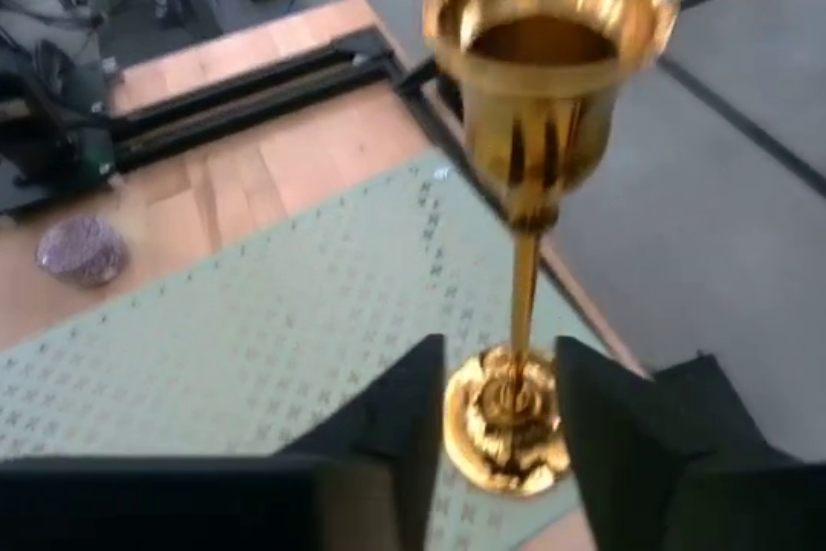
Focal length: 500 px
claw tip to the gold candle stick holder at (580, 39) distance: 6.6 cm
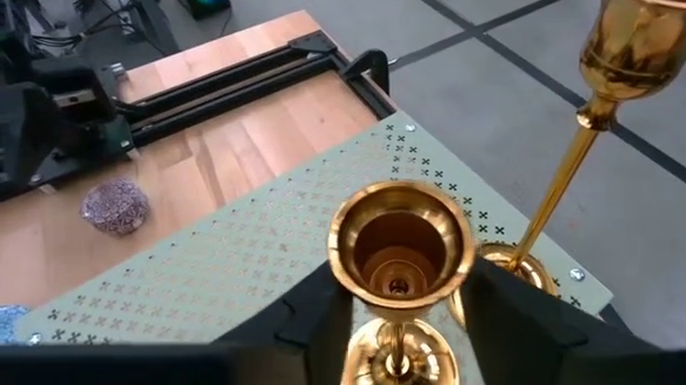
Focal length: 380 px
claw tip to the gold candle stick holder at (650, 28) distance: 8.0 cm
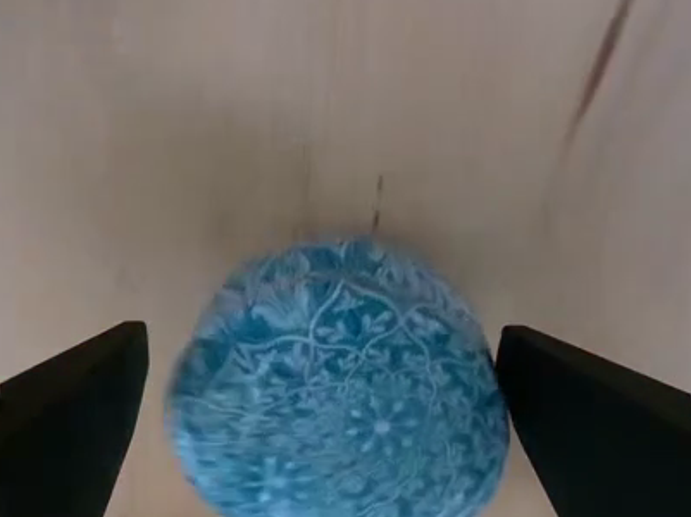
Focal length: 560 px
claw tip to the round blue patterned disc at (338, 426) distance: 1.9 cm
